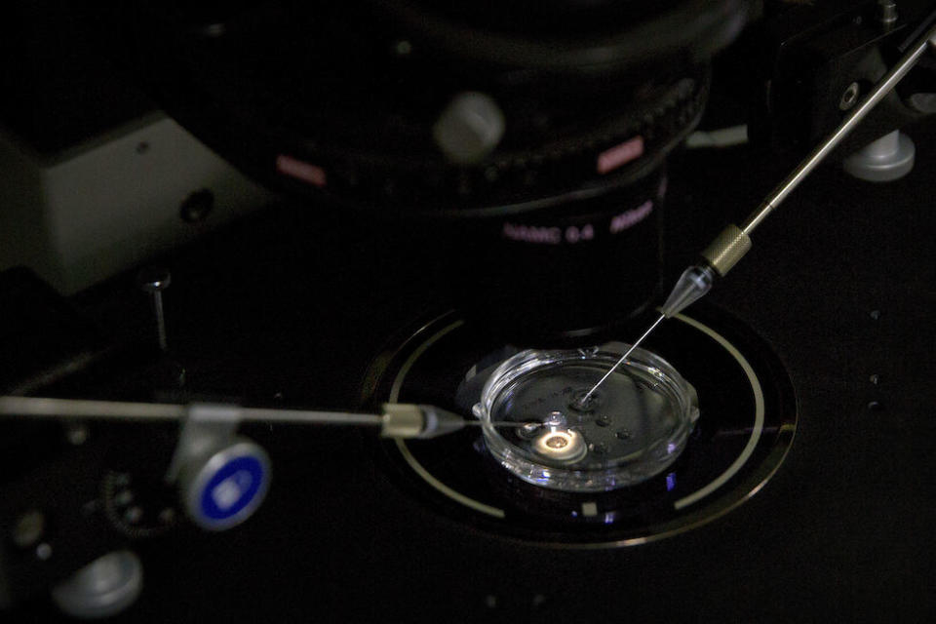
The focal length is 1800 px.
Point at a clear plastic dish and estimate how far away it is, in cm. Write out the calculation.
Pixel: (591, 428)
Opposite edges: (478, 416), (698, 416)
Size in pixels = 698 - 478 = 220 px
Actual size ≈ 5.5 cm
Distance = focal length × actual size / size in pixels = 1800 × 5.5 / 220 = 45.0 cm
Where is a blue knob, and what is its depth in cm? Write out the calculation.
Pixel: (226, 485)
Opposite edges: (190, 518), (263, 450)
Size in pixels = √((263 - 190)² + (518 - 450)²) = 100 px
Actual size ≈ 2.1 cm
Distance = focal length × actual size / size in pixels = 1800 × 2.1 / 100 = 37.8 cm
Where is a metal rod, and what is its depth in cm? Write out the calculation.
Pixel: (309, 416)
Opposite edges: (241, 413), (382, 420)
Size in pixels = √((382 - 241)² + (420 - 413)²) = 141 px
Actual size ≈ 3.1 cm
Distance = focal length × actual size / size in pixels = 1800 × 3.1 / 141 = 39.6 cm
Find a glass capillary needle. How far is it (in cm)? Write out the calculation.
Pixel: (619, 362)
Opposite edges: (579, 404), (664, 314)
Size in pixels = √((664 - 579)² + (404 - 314)²) = 124 px
Actual size ≈ 3.1 cm
Distance = focal length × actual size / size in pixels = 1800 × 3.1 / 124 = 45.0 cm
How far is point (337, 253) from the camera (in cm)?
50.6
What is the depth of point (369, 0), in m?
0.346
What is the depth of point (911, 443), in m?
0.435
